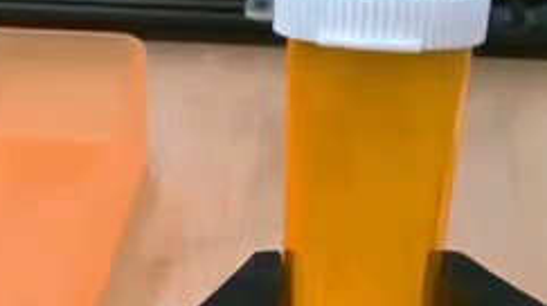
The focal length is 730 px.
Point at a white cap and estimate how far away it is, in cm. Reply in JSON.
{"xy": [372, 10], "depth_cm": 7.8}
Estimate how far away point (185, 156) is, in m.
0.401
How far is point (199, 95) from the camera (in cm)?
43.9
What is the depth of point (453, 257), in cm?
10.3
